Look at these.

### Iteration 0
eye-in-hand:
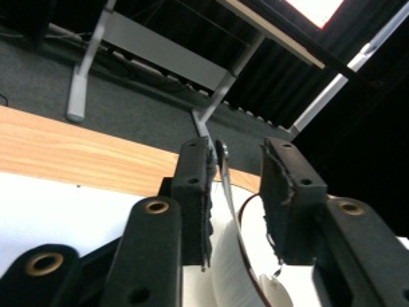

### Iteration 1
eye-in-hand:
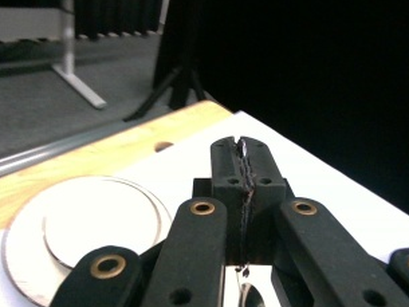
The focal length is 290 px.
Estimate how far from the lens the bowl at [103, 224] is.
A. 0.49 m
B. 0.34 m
B. 0.34 m

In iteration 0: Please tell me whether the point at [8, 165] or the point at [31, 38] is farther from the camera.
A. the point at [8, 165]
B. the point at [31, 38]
B. the point at [31, 38]

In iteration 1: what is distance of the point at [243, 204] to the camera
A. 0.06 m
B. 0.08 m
B. 0.08 m

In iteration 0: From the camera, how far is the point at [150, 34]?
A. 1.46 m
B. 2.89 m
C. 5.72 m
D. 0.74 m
A. 1.46 m

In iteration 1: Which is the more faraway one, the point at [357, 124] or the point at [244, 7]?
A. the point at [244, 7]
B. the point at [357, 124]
A. the point at [244, 7]

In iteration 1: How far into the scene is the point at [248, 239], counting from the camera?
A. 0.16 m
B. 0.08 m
B. 0.08 m

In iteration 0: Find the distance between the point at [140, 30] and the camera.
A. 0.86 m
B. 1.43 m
B. 1.43 m

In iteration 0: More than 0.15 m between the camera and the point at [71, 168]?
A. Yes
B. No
A. Yes

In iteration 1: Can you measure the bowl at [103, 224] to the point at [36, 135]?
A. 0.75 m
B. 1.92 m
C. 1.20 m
C. 1.20 m

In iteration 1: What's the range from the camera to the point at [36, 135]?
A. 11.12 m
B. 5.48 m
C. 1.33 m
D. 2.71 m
C. 1.33 m

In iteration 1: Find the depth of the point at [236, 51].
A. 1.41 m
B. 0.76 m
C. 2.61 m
A. 1.41 m

